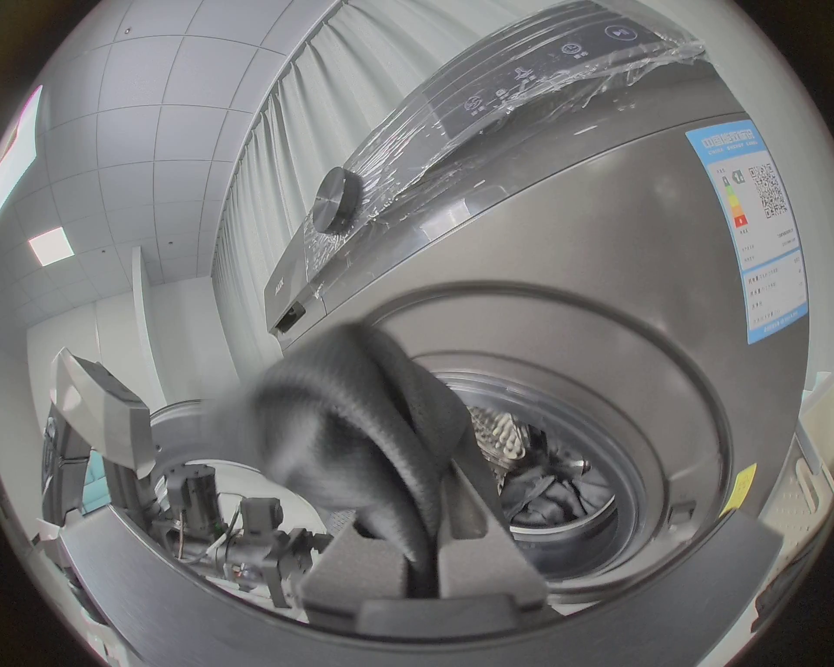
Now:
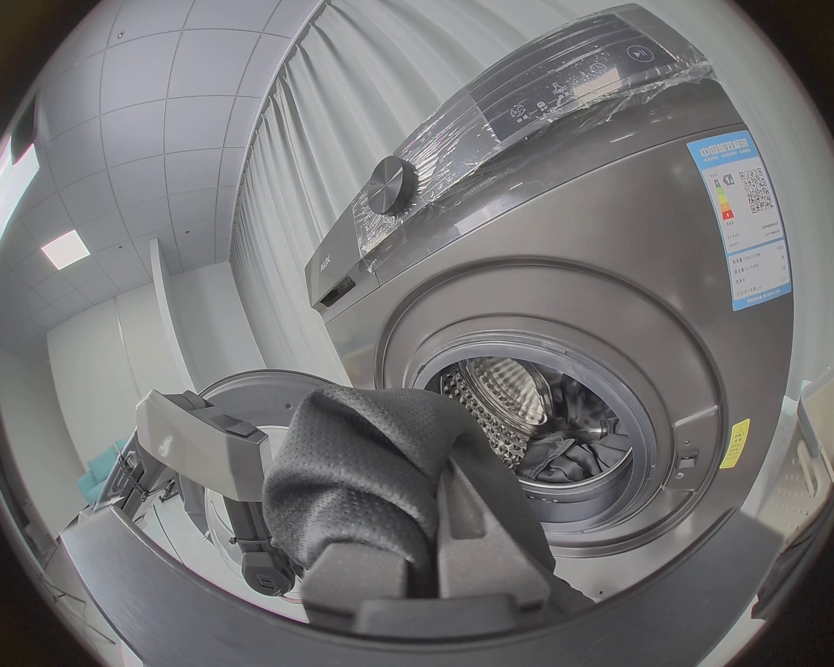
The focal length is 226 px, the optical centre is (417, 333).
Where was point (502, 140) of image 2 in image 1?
[452, 138]
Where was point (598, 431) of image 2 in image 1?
[581, 465]
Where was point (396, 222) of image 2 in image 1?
[339, 242]
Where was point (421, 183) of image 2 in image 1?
[365, 195]
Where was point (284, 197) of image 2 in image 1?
[266, 215]
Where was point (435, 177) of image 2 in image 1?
[379, 188]
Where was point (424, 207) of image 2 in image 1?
[366, 224]
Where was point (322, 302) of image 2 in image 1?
[278, 328]
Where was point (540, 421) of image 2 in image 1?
[518, 454]
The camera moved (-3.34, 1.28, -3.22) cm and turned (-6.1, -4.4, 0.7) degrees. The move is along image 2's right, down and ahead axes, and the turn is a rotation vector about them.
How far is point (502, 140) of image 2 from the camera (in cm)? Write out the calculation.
In image 1: (452, 138)
Lens distortion: too large to triangulate
Depth by eye ≈ 12.3 cm
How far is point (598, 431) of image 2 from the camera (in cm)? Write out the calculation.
In image 1: (581, 465)
Lens distortion: too large to triangulate
Depth by eye ≈ 41.4 cm
